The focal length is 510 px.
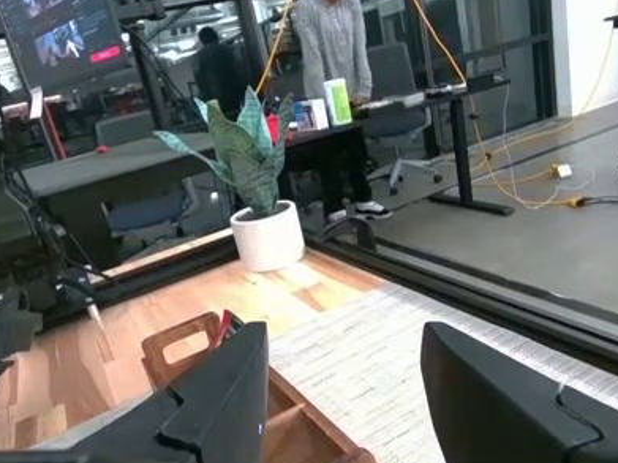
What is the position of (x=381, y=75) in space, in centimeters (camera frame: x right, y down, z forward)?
(41.4, -88.8, 297.2)

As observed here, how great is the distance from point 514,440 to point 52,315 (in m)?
0.726

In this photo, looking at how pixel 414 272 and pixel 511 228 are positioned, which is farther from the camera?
pixel 511 228

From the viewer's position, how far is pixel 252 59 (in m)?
3.608

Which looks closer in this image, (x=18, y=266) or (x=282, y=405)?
(x=282, y=405)

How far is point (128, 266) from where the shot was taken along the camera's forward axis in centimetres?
80.4

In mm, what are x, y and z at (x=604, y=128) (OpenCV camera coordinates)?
(2447, -848, 4292)

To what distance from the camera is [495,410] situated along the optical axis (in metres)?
0.073

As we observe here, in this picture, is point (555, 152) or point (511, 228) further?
point (555, 152)

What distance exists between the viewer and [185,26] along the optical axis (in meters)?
3.499

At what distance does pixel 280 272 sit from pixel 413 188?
3190 millimetres

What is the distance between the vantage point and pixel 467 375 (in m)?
0.083

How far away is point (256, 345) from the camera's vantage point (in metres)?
0.092

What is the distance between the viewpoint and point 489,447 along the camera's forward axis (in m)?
0.075

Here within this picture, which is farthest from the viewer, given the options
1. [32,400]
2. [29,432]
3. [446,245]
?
[446,245]

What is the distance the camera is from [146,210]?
282.9 cm

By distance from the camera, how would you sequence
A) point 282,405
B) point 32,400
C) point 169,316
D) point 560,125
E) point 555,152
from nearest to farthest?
point 282,405, point 32,400, point 169,316, point 555,152, point 560,125

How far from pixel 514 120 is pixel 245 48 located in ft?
8.087

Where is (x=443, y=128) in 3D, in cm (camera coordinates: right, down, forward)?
(112.5, -85.6, 435.8)

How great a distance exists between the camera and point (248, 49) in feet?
11.789

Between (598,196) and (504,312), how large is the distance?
290.3cm

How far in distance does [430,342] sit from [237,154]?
58.6 cm

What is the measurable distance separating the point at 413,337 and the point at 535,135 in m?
4.658
